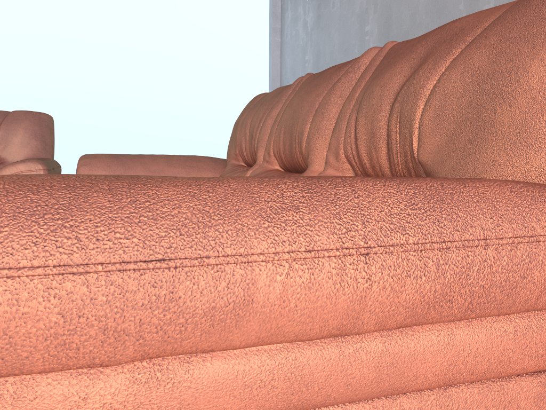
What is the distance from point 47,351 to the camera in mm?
330

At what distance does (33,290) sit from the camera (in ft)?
1.03

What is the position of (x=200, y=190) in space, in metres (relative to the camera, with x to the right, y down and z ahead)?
(-0.06, -0.01, 0.38)

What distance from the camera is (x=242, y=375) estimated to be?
0.39 meters

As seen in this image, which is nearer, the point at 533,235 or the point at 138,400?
the point at 138,400

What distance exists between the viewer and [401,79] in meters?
0.98

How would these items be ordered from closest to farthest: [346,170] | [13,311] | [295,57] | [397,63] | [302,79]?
[13,311] < [397,63] < [346,170] < [302,79] < [295,57]

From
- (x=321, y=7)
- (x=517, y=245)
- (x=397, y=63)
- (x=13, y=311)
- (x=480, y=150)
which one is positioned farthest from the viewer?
(x=321, y=7)

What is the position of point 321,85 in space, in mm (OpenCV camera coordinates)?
(145, -360, 1423)

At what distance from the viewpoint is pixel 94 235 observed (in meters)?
0.33

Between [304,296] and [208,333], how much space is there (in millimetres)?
80

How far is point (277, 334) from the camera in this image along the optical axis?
39 cm

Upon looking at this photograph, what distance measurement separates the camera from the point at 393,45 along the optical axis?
120 centimetres

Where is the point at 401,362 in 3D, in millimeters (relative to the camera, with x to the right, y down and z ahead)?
(121, 148, 443)

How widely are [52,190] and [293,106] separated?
1.24m

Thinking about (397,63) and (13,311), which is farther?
(397,63)

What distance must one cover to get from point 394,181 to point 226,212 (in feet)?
0.58

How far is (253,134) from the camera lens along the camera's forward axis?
1.93 metres

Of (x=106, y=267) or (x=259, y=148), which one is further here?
(x=259, y=148)

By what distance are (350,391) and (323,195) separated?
0.18 meters

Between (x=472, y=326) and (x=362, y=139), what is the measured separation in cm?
66

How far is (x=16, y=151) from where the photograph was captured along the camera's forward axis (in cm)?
288

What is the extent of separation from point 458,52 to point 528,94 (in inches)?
8.7
